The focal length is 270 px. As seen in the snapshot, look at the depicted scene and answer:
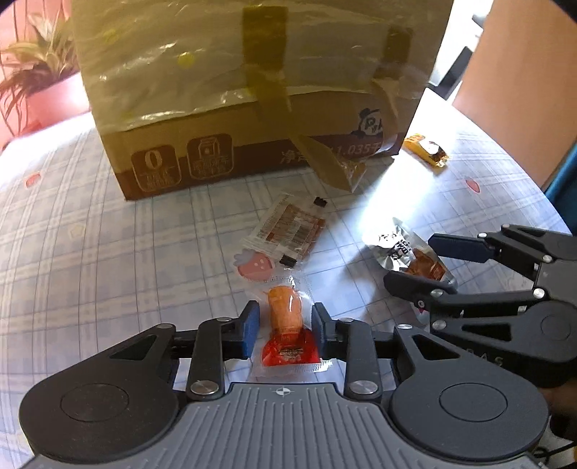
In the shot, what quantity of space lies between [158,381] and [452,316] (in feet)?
0.452

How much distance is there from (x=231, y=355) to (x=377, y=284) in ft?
0.438

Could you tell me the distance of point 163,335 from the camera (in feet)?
0.271

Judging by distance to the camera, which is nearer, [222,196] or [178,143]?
[178,143]

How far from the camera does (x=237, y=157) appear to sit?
0.706ft

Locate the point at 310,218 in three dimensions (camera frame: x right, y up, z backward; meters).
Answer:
(0.018, 0.013, -0.222)

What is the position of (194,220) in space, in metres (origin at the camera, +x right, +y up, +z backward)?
(-0.075, 0.011, -0.208)

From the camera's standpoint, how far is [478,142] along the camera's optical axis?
381mm

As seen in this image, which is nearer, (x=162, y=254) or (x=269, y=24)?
(x=269, y=24)

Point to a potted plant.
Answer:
[36, 72]

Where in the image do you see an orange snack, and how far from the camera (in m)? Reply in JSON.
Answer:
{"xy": [284, 310], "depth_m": 0.148}

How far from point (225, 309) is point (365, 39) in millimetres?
219

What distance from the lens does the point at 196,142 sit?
0.188 meters

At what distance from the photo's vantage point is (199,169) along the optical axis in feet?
0.687

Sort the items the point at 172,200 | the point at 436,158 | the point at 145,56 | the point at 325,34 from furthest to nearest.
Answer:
1. the point at 436,158
2. the point at 172,200
3. the point at 325,34
4. the point at 145,56

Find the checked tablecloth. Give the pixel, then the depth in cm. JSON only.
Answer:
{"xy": [107, 252], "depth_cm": 18.0}

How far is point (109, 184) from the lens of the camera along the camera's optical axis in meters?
0.222

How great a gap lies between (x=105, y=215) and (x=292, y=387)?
22.3cm

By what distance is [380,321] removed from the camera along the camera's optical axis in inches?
6.91

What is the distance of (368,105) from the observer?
0.214 m
